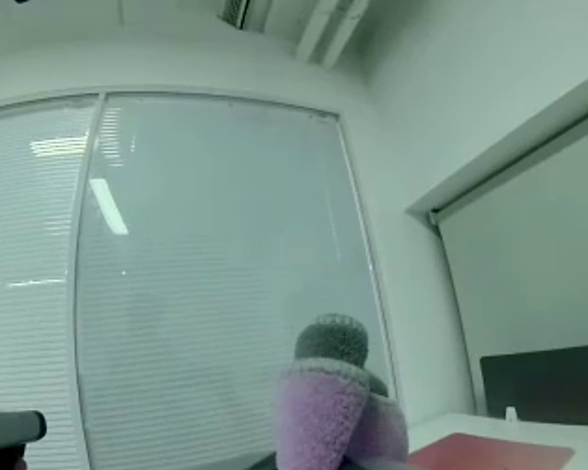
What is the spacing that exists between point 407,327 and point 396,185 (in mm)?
800

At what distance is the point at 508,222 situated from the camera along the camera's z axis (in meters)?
1.10

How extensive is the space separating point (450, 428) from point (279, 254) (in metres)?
1.02

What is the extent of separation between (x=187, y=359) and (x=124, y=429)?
1.116 ft

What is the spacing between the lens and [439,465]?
569 millimetres

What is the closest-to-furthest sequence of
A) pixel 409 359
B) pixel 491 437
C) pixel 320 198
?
pixel 491 437 < pixel 409 359 < pixel 320 198

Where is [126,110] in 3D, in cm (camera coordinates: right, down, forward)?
(-81.7, -64.9, 133.2)

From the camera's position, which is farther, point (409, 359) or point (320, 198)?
point (320, 198)

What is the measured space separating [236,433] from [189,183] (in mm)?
1030

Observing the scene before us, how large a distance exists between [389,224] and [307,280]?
558mm

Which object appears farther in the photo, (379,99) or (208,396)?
(379,99)

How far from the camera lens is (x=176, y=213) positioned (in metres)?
1.16

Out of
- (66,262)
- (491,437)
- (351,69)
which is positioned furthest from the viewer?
(351,69)

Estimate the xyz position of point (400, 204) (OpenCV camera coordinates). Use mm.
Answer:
(572, -184, 1520)

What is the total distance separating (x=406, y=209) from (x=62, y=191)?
1631mm

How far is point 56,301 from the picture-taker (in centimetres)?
86.2

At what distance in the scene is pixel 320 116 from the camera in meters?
1.67

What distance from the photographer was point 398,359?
1103 mm

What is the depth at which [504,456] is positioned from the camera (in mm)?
504

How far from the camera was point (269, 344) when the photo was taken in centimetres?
101.6

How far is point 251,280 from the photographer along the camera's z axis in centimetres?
111.2

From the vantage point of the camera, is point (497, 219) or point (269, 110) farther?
point (269, 110)

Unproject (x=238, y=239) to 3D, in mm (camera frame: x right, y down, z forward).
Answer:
(-229, 15, 1177)
